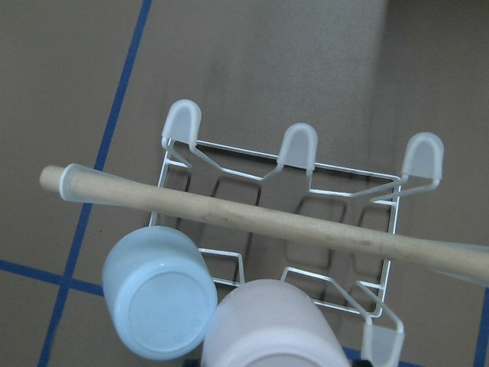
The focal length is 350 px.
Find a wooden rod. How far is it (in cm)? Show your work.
Position in the image: (435, 255)
Edge pixels: (279, 237), (284, 211)
Span in pixels = √((284 − 279)² + (237 − 211)²) = 26 px
Actual span ≈ 1.3 cm
Distance = focal length × actual span ÷ span in pixels = 350 × 1.3 ÷ 26 = 17.5 cm
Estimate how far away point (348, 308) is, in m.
0.331
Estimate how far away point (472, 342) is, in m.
0.325
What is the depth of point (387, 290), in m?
0.335
